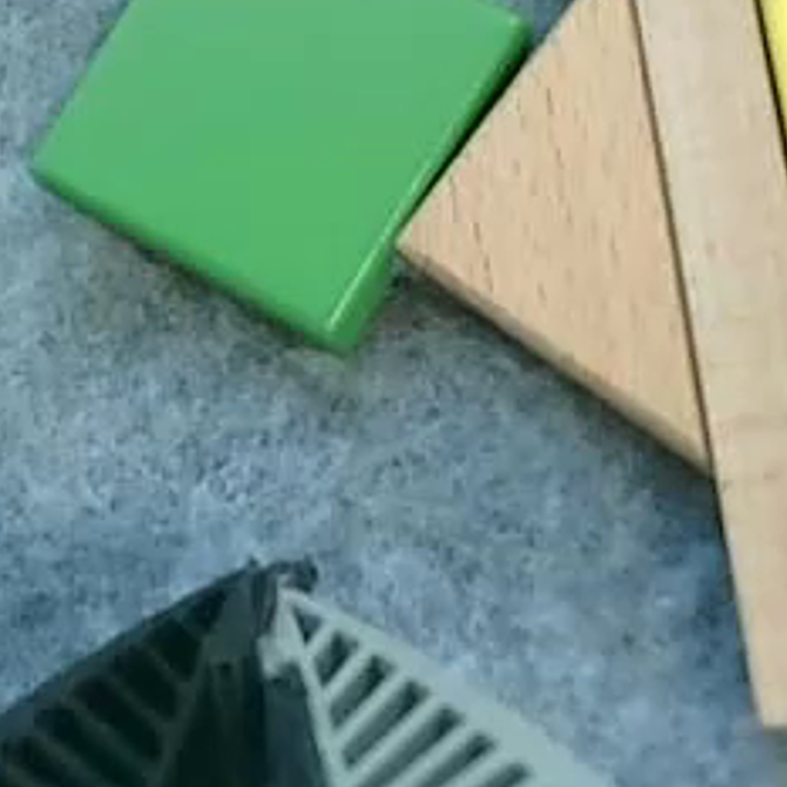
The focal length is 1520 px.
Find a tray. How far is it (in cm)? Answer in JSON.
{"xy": [711, 251], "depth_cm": 13.3}
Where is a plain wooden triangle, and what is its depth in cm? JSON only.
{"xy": [575, 221], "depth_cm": 13.7}
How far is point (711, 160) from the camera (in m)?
0.135
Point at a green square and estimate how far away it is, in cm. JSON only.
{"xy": [278, 103], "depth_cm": 14.5}
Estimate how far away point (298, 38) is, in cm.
14.5
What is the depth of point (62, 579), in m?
0.154
